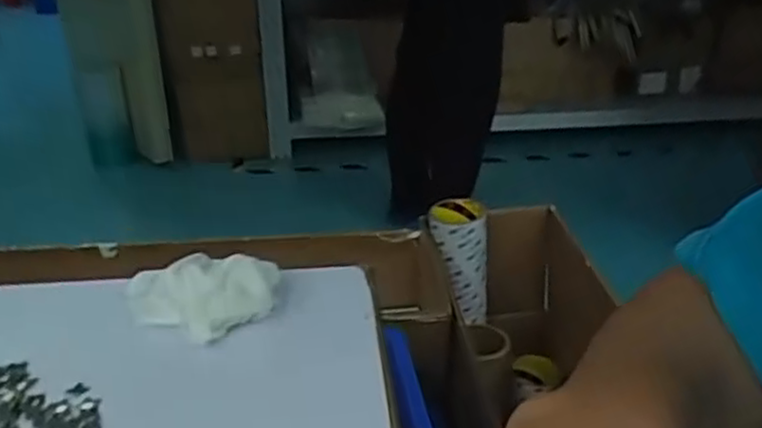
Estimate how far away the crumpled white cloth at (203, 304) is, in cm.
35.0
